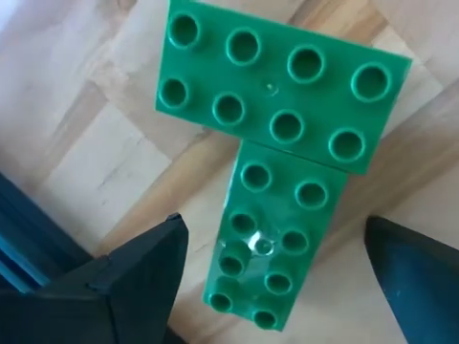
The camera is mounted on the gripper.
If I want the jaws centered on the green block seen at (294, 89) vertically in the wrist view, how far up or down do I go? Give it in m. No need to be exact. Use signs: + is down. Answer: -0.05
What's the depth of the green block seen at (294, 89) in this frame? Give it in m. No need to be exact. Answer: 0.08
